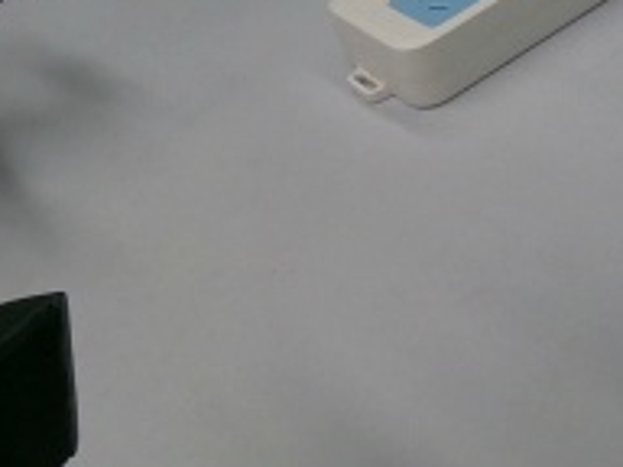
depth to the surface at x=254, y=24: 37.2 centimetres
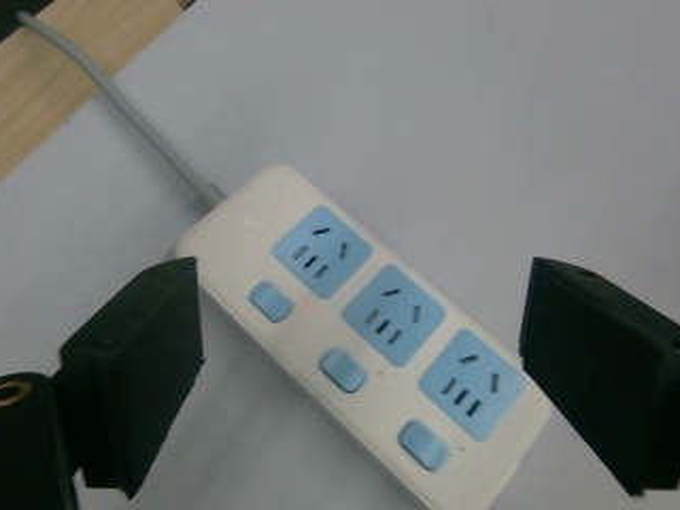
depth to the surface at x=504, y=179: 26.6 centimetres
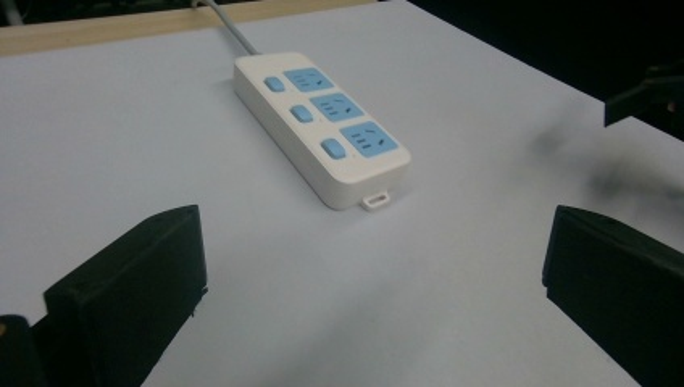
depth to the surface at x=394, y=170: 24.4 centimetres
